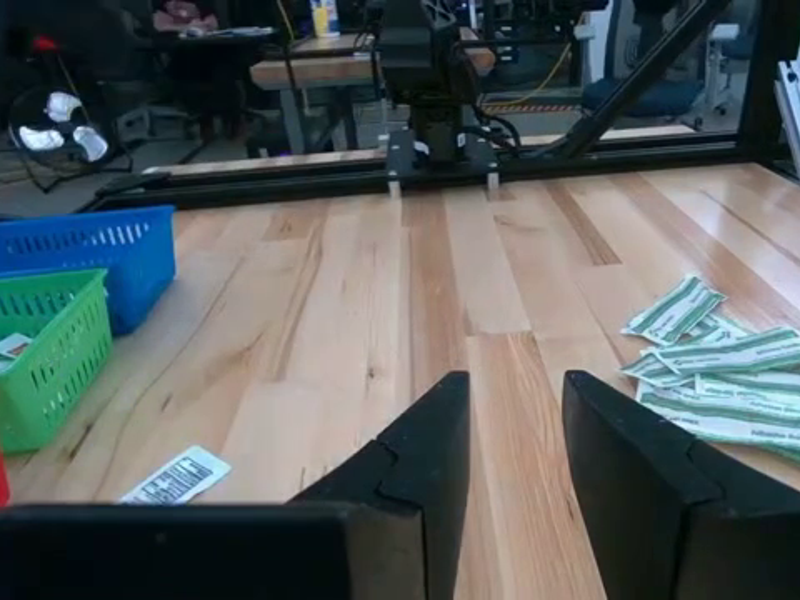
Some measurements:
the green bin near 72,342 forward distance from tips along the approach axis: 17.3 centimeters
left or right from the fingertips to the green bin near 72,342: left
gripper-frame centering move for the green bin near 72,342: 23.1 centimeters left; 6.5 centimeters down
